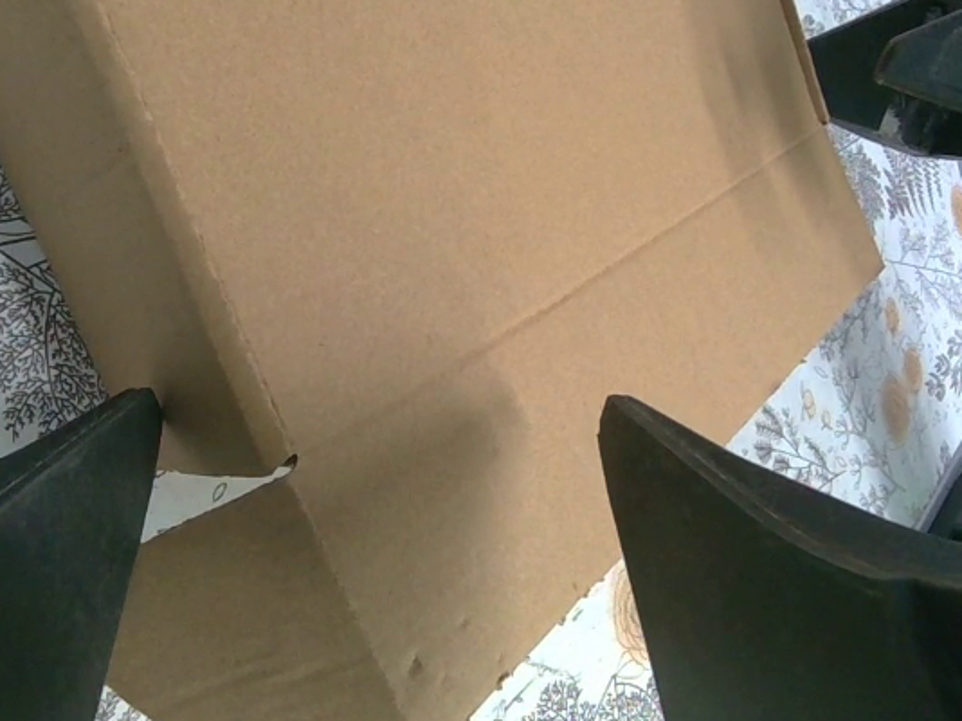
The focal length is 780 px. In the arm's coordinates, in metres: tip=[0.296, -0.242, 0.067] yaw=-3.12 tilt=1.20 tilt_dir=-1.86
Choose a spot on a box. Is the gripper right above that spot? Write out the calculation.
Box: pixel (404, 109)
Going straight down, the gripper lands at: (367, 410)
Error right in the picture ≈ 0.009 m
Error up in the picture ≈ 0.067 m
Picture right, in the arm's axes = (cos(yaw), sin(yaw)) = (cos(-3.12), sin(-3.12)) = (-1.000, -0.022)
Picture up, in the arm's axes = (-sin(yaw), cos(yaw)) = (0.022, -1.000)
Move = error right × picture right + error up × picture up = 0.009 × (-1.000, -0.022) + 0.067 × (0.022, -1.000) = (-0.008, -0.067) m
New position = tip + move = (0.296, -0.242) + (-0.008, -0.067) = (0.288, -0.309) m
Distance to move = √((-0.008)² + (-0.067)²) = 0.067 m
Lined up (within 0.02 m)? 0.067 ≥ 0.02, so no
